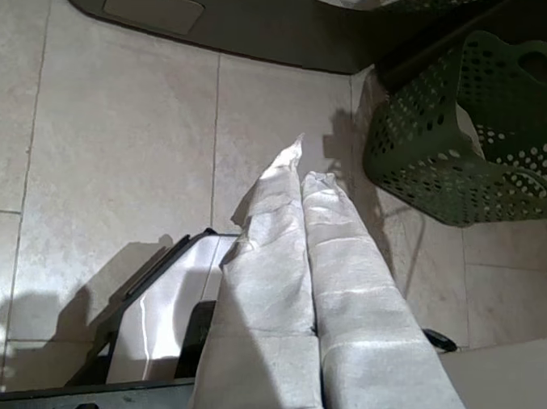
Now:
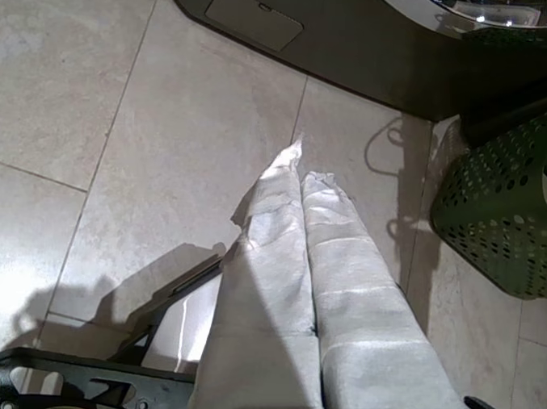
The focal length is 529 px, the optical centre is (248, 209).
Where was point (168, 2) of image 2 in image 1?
[63, 3]
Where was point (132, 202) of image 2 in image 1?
[68, 213]
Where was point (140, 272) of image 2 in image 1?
[92, 280]
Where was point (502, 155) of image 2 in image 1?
[417, 97]
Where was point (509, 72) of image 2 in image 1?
[410, 17]
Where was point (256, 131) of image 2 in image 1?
[179, 119]
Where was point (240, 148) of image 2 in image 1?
[166, 138]
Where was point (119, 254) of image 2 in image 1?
[67, 268]
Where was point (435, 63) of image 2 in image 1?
[338, 20]
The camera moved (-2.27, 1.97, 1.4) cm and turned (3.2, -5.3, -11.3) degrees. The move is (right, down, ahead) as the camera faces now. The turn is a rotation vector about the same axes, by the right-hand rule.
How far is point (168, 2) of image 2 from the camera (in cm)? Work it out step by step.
Match in image 1: (63, 3)
Lens distortion: small
Corrected for the turn = (63, 3) rotated by (-3.2, 5.3, 11.3) degrees = (158, 15)
Disparity in y = 15 - 2 = 13 px
Pixels from centre = 15 - 209 = -194 px
Depth = (focal length · move down - pixels from centre · move ahead) / disparity = (529 · 1.97 - (-194) · 1.4) / 13 = (1042.13 - (-271.6)) / 13 = 1313.73 / 13 = 101.1 cm
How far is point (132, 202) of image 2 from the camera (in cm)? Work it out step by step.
Match in image 1: (68, 213)
Lens distortion: small
Corrected for the turn = (68, 213) rotated by (-3.2, 5.3, 11.3) degrees = (121, 212)
Disparity in x = 121 - 132 = -11 px
Pixels from centre = 121 - 248 = -127 px
Depth = (focal length · move right - pixels from centre · move ahead) / disparity = (529 · (-2.27) - (-127) · 1.4) / (-11) = (-1200.83 - (-177.8)) / (-11) = -1023.03 / (-11) = 93.0 cm
